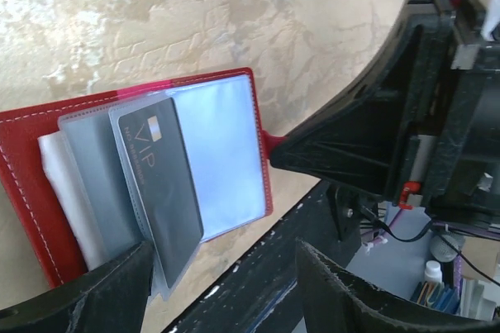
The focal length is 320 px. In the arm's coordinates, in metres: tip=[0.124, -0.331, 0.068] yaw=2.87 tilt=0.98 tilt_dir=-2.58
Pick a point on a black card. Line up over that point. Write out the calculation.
Black card: pixel (150, 130)
Where the gripper would land: (183, 234)
Error right in the picture ≈ -0.018 m
Error up in the picture ≈ 0.053 m
Picture right, in the arm's axes = (cos(yaw), sin(yaw)) = (cos(2.87), sin(2.87)) = (-0.963, 0.268)
Picture up, in the arm's axes = (-sin(yaw), cos(yaw)) = (-0.268, -0.963)
Move = error right × picture right + error up × picture up = -0.018 × (-0.963, 0.268) + 0.053 × (-0.268, -0.963) = (0.003, -0.056) m
Target = tip + move = (0.124, -0.331) + (0.003, -0.056) = (0.127, -0.387) m
Length of the move = √(0.003² + (-0.056)²) = 0.056 m
Lined up before the move (within 0.02 m)? 0.056 ≥ 0.02, so no
